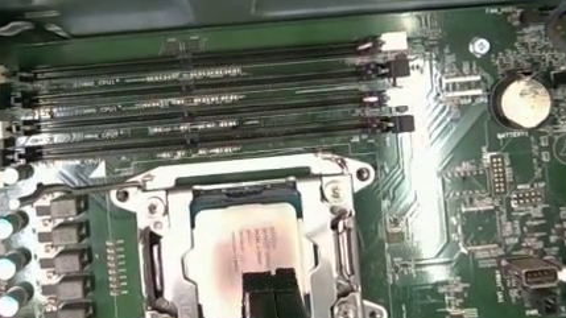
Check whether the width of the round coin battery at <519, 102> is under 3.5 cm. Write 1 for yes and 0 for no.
1
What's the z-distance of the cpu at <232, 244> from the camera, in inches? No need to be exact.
8 in
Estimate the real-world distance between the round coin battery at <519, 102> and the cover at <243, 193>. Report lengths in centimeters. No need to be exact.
11 cm
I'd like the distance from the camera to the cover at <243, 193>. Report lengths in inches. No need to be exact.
8 in
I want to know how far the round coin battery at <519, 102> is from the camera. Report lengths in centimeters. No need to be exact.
20 cm
